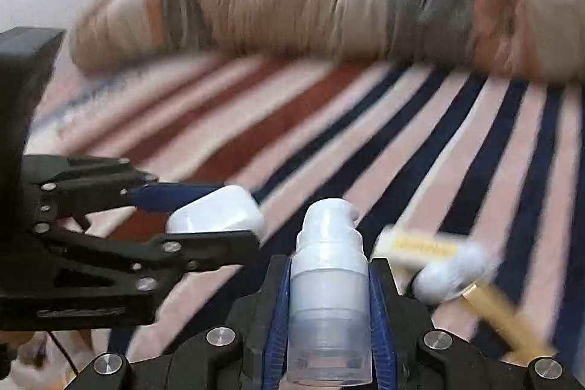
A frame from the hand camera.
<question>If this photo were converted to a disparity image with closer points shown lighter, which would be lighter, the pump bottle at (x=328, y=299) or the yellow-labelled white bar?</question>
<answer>the pump bottle</answer>
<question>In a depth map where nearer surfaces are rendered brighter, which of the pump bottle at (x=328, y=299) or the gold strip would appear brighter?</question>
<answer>the pump bottle</answer>
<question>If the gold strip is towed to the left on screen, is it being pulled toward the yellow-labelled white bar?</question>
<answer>yes</answer>
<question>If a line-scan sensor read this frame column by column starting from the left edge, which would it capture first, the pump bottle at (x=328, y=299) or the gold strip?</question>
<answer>the pump bottle</answer>
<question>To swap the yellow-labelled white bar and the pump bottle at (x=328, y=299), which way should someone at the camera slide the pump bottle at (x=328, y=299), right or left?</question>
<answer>right</answer>
